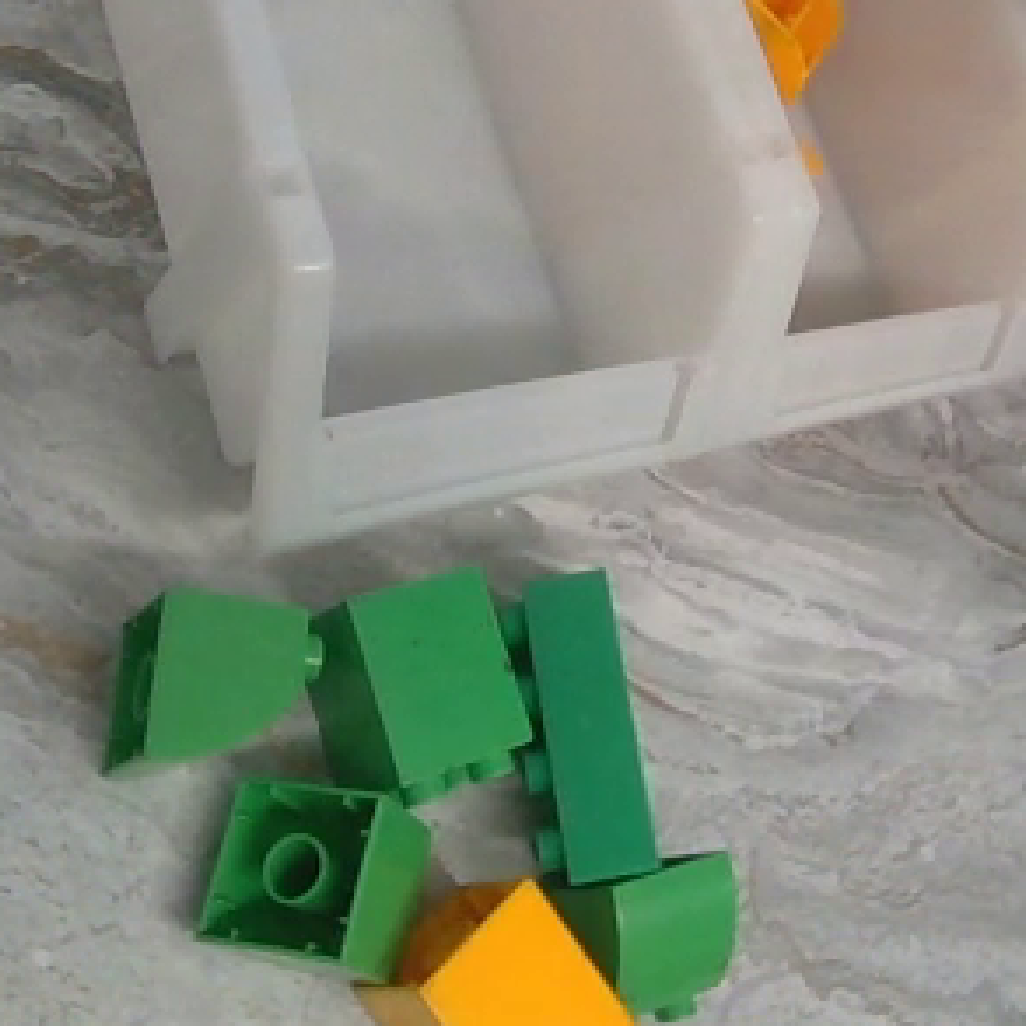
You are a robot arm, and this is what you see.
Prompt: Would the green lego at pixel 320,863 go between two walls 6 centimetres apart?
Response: Yes.

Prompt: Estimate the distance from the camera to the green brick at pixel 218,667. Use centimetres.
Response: 25.5 centimetres.

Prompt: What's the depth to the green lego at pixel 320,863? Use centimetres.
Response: 26.5 centimetres.

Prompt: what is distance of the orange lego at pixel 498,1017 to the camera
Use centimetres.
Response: 25.9 centimetres.

